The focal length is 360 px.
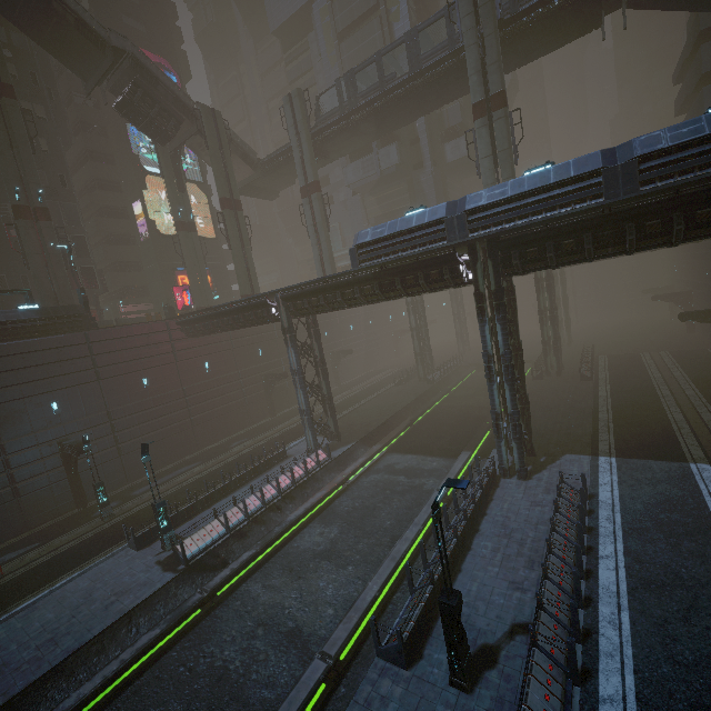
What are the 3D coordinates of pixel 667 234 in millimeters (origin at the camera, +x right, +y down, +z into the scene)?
(11525, -4458, 13148)

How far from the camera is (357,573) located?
15.2m

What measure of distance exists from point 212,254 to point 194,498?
114 feet

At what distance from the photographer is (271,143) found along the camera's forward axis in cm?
6781

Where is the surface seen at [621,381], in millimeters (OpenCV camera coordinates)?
(22114, 2170, 29547)

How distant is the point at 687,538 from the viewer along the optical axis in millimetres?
12484

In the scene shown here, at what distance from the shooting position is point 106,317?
41844 millimetres

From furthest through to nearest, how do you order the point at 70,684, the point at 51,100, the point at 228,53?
the point at 228,53 → the point at 51,100 → the point at 70,684

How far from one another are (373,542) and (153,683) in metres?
9.42

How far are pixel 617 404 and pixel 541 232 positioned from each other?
56.3ft

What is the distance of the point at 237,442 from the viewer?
3253cm

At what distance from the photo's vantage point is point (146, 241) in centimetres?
4128

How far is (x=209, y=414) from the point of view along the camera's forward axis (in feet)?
109

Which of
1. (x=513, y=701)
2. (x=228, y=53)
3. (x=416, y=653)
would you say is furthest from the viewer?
(x=228, y=53)

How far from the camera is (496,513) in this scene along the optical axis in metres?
15.7

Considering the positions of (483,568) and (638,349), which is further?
(638,349)

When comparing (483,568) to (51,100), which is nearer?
(483,568)

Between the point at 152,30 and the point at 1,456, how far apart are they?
4934 cm

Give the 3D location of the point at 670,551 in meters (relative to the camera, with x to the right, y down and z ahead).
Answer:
(10.69, 6.65, 12.06)

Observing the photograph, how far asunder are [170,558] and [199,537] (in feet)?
5.06

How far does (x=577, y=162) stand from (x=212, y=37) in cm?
8198

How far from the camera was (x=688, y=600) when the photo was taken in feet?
33.8

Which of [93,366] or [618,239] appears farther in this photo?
[93,366]
